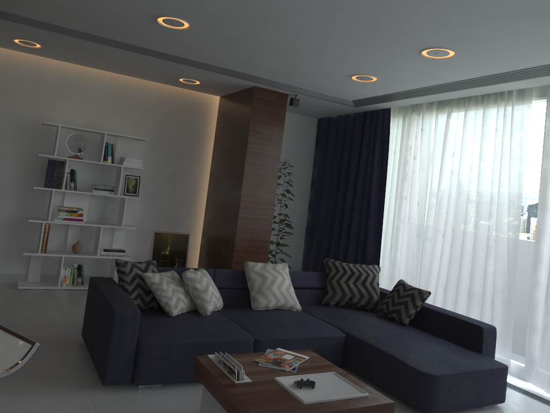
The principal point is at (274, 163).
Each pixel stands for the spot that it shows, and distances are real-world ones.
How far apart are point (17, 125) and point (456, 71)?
464cm

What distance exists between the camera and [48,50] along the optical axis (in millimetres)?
5008

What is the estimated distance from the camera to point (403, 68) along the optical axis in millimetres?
4134

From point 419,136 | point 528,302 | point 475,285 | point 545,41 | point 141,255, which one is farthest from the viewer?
point 141,255

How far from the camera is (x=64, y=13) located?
3.76 meters

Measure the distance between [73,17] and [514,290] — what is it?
4423 mm

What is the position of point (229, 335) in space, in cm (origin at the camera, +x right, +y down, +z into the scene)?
(-32, 121, 335)

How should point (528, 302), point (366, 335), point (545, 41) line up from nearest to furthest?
point (545, 41)
point (366, 335)
point (528, 302)

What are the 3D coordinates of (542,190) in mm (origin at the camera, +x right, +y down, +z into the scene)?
(2296, 227, 4067)

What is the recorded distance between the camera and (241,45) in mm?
4051

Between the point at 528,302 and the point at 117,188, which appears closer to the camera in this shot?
the point at 528,302

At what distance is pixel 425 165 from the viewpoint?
17.5 feet

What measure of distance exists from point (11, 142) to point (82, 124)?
785mm

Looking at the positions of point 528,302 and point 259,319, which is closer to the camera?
point 259,319

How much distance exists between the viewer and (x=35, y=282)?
534 cm

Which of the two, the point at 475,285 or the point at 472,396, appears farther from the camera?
the point at 475,285

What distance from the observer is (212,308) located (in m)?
3.79

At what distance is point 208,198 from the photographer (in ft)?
20.5

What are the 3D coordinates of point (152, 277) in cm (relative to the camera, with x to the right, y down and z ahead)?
(-95, 87, 366)

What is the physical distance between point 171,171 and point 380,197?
106 inches

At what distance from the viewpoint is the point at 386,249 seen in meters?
5.67

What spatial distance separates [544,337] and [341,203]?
2.98 meters

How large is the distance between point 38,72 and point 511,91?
5.05 meters
